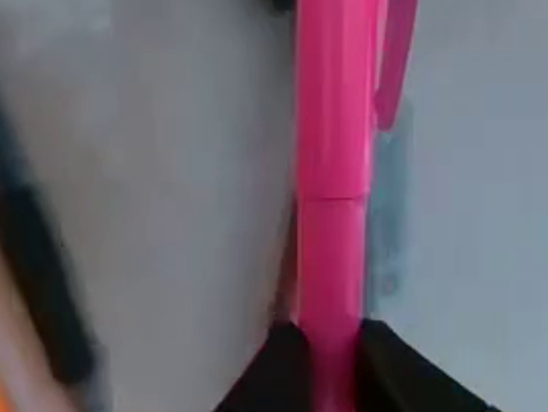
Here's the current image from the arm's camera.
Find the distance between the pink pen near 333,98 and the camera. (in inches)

4in

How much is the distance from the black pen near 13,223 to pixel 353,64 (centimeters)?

8cm

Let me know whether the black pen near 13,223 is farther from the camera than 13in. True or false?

False

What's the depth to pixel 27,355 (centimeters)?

14cm

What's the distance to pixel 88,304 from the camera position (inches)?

6in

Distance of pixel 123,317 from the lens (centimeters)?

14cm

